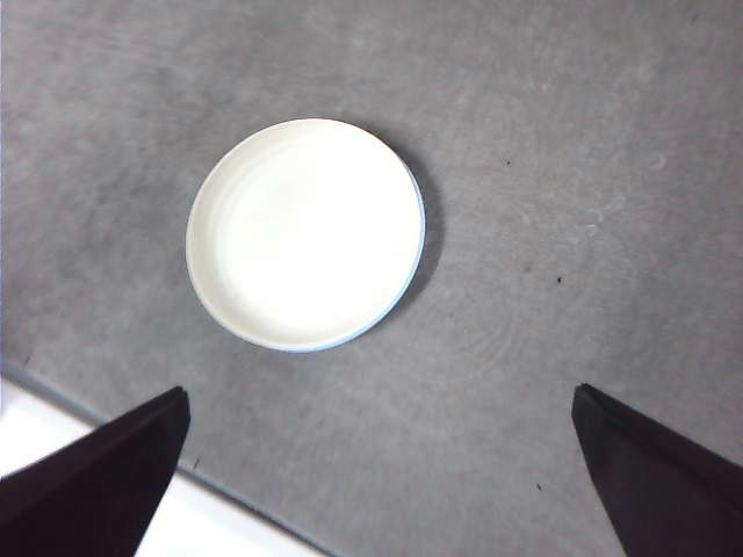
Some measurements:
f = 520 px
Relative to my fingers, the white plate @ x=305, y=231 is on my left.
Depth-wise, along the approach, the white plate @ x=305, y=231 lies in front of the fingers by 13.3 inches.
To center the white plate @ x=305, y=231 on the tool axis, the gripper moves 2.6 inches to the left and 2.2 inches down.
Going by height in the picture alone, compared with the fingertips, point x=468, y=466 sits lower.
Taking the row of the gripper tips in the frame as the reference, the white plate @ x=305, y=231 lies above it.
